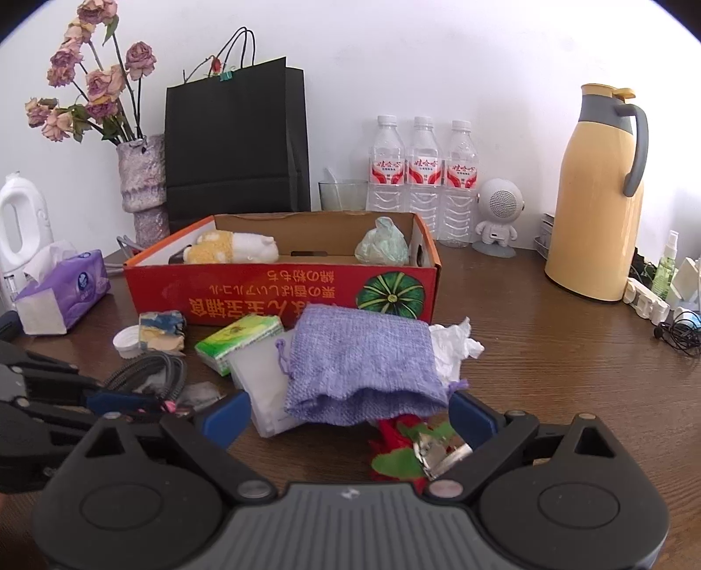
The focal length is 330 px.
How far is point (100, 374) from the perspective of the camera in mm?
241

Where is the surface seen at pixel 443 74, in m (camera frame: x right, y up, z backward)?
(0.162, 0.426, -0.441)

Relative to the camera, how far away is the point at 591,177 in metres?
0.316

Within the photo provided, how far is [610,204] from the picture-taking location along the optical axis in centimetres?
30.9

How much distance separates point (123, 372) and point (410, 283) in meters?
0.256

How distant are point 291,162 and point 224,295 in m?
0.282

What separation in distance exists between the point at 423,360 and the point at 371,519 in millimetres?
150

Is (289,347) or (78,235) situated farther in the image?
(78,235)

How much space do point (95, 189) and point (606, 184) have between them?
1.084 metres

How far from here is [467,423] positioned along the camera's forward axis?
111mm

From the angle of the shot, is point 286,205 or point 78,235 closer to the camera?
point 286,205

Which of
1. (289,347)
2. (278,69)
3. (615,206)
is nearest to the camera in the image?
(289,347)

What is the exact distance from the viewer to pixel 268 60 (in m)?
0.461

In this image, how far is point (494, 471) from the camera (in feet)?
0.199

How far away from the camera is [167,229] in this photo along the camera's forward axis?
576mm

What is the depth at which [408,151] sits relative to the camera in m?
0.491

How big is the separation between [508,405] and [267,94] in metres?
0.512

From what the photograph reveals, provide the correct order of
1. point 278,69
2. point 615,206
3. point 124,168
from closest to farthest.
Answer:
1. point 615,206
2. point 278,69
3. point 124,168

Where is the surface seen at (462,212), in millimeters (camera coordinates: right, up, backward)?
(190, 177, -516)

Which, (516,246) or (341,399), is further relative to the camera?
(516,246)

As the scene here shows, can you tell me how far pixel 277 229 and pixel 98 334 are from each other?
0.993ft

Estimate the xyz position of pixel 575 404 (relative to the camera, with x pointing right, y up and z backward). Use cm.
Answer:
(17.9, -7.0, -21.0)

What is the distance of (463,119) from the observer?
478mm
